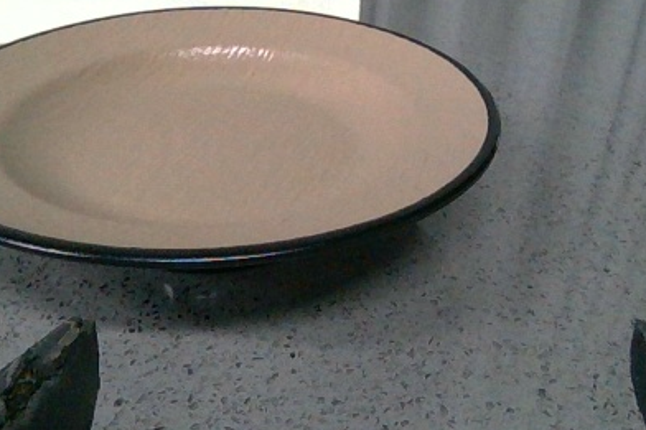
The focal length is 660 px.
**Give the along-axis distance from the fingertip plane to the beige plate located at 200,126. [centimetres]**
20.2 centimetres

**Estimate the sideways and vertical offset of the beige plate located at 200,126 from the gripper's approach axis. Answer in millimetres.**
left by 53 millimetres, down by 56 millimetres

